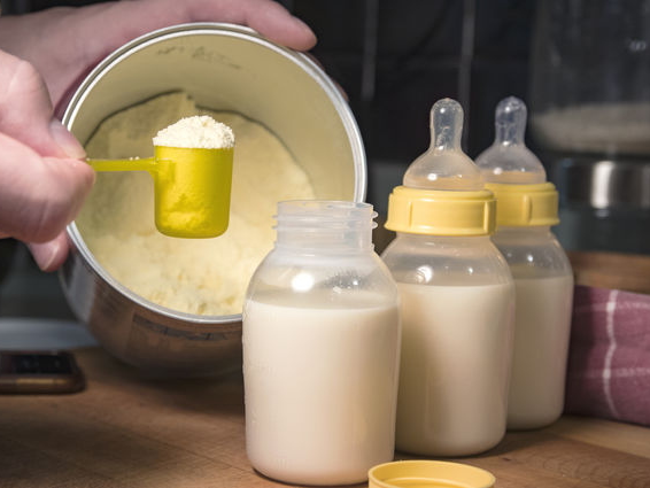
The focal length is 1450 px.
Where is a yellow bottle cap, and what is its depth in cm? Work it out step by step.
Pixel: (441, 211)
Opposite edges: (388, 210), (495, 214)
Span in pixels = sqrt((495 - 388)^2 + (214 - 210)^2) = 107 px
Physical span: about 4.7 cm
Depth = focal length * physical span / span in pixels = 1450 * 4.7 / 107 = 63.7 cm
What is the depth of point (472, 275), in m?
0.650
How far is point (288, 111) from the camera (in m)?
0.764
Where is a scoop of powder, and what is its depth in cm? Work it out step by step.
Pixel: (196, 133)
Opposite edges: (154, 137), (233, 134)
Span in pixels = sqrt((233 - 154)^2 + (137 - 134)^2) = 79 px
Physical span: about 3.4 cm
Depth = focal length * physical span / span in pixels = 1450 * 3.4 / 79 = 62.4 cm
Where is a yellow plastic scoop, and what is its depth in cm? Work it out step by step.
Pixel: (186, 185)
Opposite edges: (87, 160), (227, 210)
Span in pixels = sqrt((227 - 87)^2 + (210 - 160)^2) = 149 px
Physical span: about 6.3 cm
Depth = focal length * physical span / span in pixels = 1450 * 6.3 / 149 = 61.3 cm
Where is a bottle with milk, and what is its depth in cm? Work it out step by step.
Pixel: (448, 299)
Opposite edges: (441, 102), (455, 454)
Span in pixels = sqrt((455 - 441)^2 + (454 - 102)^2) = 352 px
Physical span: about 15.7 cm
Depth = focal length * physical span / span in pixels = 1450 * 15.7 / 352 = 64.7 cm
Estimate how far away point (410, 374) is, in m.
0.653
